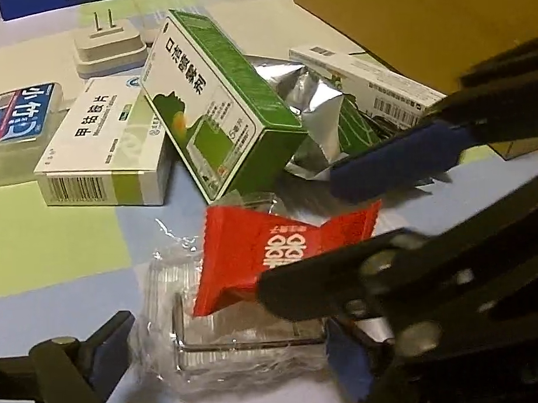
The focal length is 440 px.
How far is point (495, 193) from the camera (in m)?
0.246
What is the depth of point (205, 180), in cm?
21.5
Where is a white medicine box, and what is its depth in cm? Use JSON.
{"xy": [102, 153], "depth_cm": 23.0}
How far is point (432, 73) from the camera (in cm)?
31.6
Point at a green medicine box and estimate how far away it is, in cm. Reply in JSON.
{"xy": [219, 106], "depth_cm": 20.4}
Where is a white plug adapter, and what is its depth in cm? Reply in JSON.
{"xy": [108, 42], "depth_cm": 33.2}
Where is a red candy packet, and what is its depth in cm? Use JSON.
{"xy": [266, 246], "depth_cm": 14.5}
